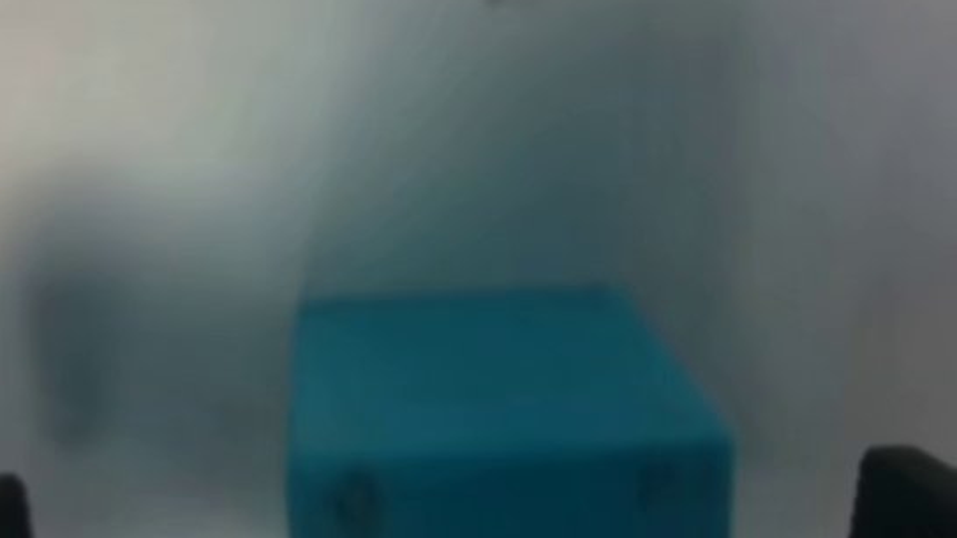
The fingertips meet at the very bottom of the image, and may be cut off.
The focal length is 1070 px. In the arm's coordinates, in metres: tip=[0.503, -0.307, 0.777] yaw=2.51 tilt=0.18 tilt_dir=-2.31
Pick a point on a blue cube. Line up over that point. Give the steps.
Blue cube: pixel (508, 473)
Spot straight below the gripper: (418, 512)
Error right in the image ≈ 0.006 m
Error up in the image ≈ 0.013 m
Image right, in the arm's axes = (cos(yaw), sin(yaw)) = (cos(2.51), sin(2.51)) = (-0.807, 0.590)
Image up, in the arm's axes = (-sin(yaw), cos(yaw)) = (-0.590, -0.807)
Move = error right × image right + error up × image up = 0.006 × (-0.807, 0.590) + 0.013 × (-0.590, -0.807) = (-0.013, -0.007) m
Target = tip + move = (0.503, -0.307) + (-0.013, -0.007) = (0.490, -0.314) m
Length of the move = √((-0.013)² + (-0.007)²) = 0.015 m
Lined up before the move (within 0.02 m)? 0.015 < 0.02, so yes
